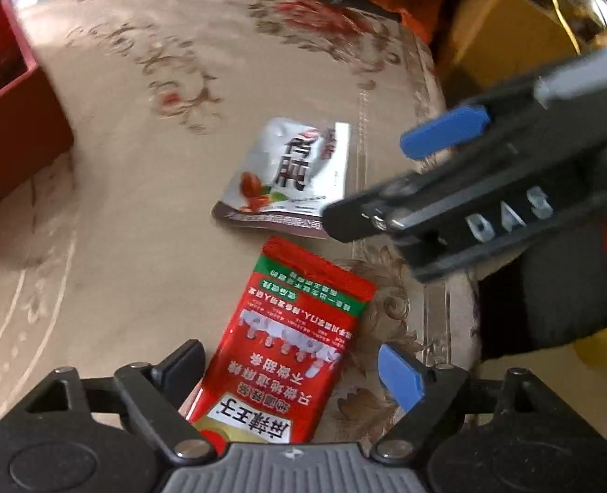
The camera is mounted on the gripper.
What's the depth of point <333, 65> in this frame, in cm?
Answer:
approx. 23.9 cm
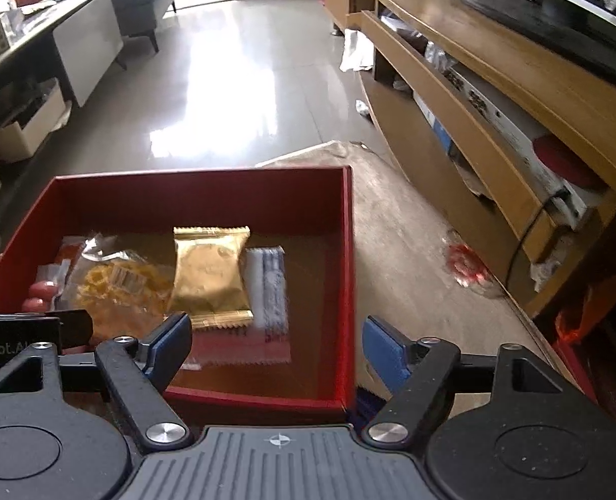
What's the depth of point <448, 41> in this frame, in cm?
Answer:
approx. 36.3 cm
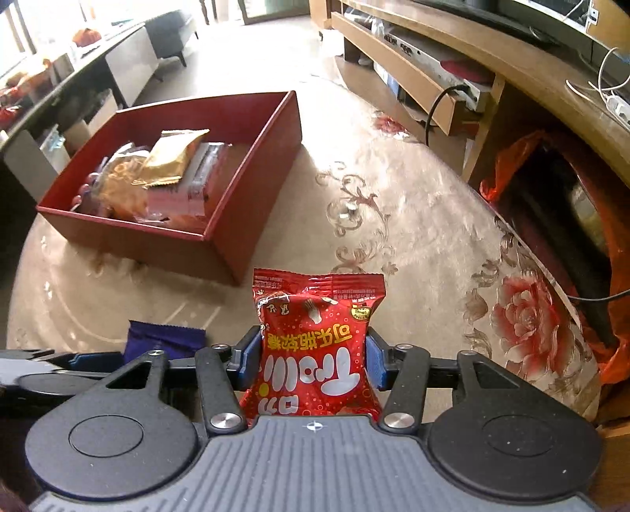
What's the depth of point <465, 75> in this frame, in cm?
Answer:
approx. 28.8 cm
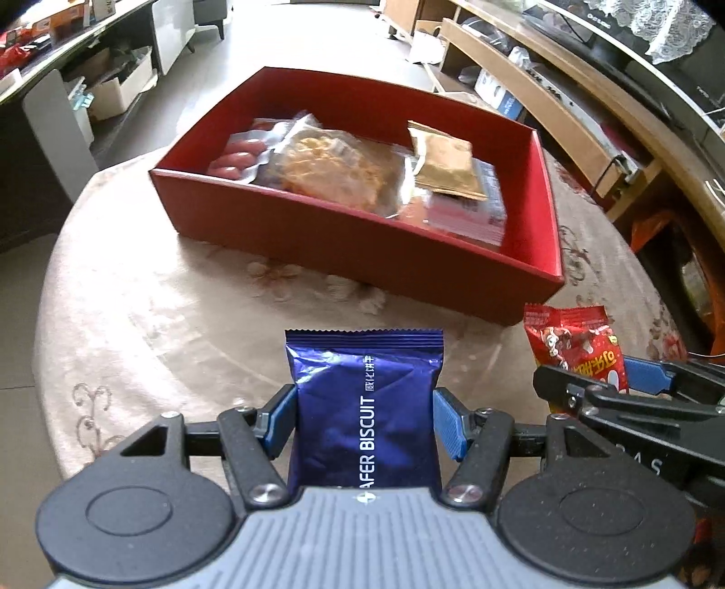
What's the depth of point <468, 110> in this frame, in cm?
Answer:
approx. 25.0 cm
